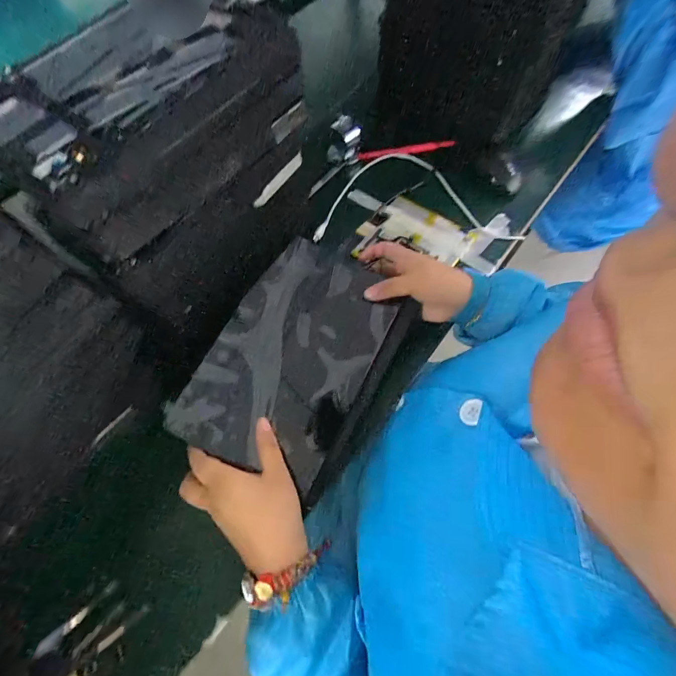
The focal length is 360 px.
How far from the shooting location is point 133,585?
12.65 inches

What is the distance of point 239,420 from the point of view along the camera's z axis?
34.2 centimetres

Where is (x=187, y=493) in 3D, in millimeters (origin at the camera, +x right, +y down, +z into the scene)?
(-132, 137, 313)

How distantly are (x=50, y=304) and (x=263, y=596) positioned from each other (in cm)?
27.3

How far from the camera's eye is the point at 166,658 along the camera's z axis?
30.8 cm

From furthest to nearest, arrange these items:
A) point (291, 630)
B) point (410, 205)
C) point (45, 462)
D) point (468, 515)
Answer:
point (410, 205), point (45, 462), point (291, 630), point (468, 515)

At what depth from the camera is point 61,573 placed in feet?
0.95

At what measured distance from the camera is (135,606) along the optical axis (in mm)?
316

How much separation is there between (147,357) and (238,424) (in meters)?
0.10

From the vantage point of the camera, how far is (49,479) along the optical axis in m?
0.29

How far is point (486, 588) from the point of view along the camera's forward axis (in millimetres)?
173

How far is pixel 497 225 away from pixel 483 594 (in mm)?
453

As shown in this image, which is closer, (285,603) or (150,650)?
(285,603)

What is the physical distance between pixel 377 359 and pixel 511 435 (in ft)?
0.55

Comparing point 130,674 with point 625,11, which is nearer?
point 130,674

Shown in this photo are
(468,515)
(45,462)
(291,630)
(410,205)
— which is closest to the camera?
(468,515)

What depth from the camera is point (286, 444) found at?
0.33m

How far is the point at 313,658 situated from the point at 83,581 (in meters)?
0.20

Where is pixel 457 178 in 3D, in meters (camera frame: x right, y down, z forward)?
(0.223, -0.299, 0.666)

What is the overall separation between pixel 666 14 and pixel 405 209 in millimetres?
431

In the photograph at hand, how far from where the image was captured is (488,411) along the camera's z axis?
243 mm

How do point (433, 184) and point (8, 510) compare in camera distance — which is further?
point (433, 184)

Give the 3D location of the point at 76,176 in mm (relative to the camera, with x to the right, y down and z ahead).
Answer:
(-173, -107, 235)
